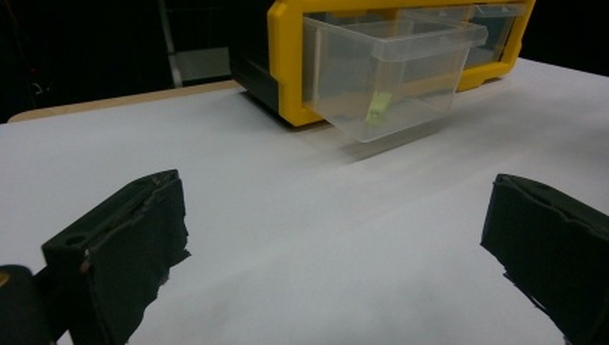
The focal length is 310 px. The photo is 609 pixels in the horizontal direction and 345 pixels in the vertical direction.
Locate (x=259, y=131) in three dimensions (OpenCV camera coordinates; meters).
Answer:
(-0.046, -0.042, 0.316)

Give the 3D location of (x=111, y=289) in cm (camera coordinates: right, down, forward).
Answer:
(-3.8, 2.3, 6.1)

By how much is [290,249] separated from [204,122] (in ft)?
0.66

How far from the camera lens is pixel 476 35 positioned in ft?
0.81

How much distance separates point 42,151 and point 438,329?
33.9 cm

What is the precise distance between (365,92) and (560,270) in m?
0.18

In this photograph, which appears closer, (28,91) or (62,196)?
(62,196)

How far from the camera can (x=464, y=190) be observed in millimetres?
238

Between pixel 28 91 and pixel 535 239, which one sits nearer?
pixel 535 239

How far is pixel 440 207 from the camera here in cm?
22.1

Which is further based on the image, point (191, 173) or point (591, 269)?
point (191, 173)

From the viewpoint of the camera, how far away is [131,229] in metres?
0.07

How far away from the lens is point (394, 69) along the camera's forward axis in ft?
0.75

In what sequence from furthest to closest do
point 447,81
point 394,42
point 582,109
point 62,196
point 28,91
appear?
point 28,91 → point 582,109 → point 447,81 → point 62,196 → point 394,42

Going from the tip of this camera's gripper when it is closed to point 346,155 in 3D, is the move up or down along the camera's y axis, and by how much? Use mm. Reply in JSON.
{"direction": "up", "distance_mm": 22}

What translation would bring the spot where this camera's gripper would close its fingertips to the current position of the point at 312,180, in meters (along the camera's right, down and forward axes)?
(-0.003, -0.001, 0.133)

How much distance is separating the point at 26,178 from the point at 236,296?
0.21 m

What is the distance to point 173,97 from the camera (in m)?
0.40

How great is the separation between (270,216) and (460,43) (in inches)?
7.70

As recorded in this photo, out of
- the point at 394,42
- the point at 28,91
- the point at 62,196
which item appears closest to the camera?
the point at 394,42

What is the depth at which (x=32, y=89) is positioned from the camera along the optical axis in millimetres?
1413

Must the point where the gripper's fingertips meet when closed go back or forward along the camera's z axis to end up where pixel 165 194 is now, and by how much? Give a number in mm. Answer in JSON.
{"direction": "back", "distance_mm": 35}

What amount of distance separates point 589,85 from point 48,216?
0.66 m

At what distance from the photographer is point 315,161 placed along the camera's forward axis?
0.27 m

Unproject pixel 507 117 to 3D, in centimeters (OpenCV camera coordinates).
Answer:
(23.5, -6.4, 35.9)

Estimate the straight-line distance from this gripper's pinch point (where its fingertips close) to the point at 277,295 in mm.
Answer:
77

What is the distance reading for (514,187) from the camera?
0.08 m
